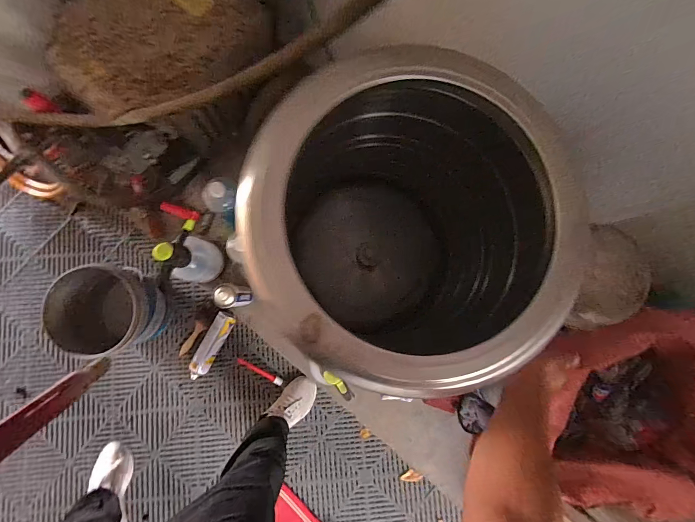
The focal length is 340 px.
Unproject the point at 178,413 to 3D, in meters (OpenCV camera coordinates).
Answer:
(-0.576, 0.522, 1.155)

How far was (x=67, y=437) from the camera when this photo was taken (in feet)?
3.70

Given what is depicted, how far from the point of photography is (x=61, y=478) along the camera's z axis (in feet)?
3.64

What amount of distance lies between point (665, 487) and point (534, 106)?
93.0 cm

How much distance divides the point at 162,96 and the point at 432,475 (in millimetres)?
1317

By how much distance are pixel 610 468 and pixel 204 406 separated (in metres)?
1.21

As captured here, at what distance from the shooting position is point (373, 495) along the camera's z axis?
3.724ft

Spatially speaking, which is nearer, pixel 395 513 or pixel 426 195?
pixel 426 195

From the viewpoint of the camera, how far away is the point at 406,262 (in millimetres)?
942

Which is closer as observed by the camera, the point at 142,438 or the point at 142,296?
the point at 142,296

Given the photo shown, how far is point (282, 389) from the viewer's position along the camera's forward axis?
1163 millimetres

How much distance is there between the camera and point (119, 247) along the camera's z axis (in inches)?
47.28

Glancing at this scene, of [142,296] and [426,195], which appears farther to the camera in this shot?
[142,296]

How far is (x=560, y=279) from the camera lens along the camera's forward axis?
1.471ft

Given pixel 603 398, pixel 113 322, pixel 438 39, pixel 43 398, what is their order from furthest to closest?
pixel 113 322 → pixel 603 398 → pixel 438 39 → pixel 43 398

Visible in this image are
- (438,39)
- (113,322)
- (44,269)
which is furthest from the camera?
(44,269)

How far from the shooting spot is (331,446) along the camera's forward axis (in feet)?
3.77

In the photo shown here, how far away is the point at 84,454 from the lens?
1.12 meters

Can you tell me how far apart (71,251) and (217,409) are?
765 mm

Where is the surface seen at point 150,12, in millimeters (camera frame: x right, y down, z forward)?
(-428, -540, 736)

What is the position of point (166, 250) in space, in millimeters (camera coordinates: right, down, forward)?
(-421, -25, 790)

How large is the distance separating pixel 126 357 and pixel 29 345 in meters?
0.33

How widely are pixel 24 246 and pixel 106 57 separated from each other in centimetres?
86.2
